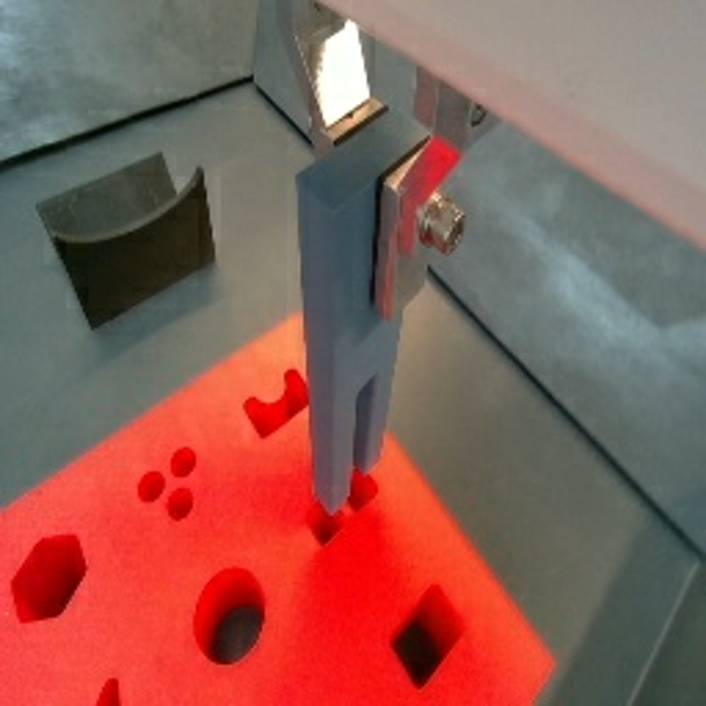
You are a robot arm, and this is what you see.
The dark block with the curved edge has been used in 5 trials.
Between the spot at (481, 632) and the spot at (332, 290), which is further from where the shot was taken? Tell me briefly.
I think the spot at (481, 632).
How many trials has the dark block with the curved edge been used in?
It has been used in 5 trials.
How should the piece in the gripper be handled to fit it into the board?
Keep it upright, line its two prongs up with the pair of matching holes, and lower it gently.
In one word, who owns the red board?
Unknown
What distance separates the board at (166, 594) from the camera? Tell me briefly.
Somewhere near 22.2 cm.
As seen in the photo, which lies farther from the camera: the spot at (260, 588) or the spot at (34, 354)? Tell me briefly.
That would be the spot at (34, 354).
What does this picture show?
A gripper holds a blue-grey two-pronged block over a red board with shaped holes, while a dark block with a curved edge lies on the grey surface nearby.
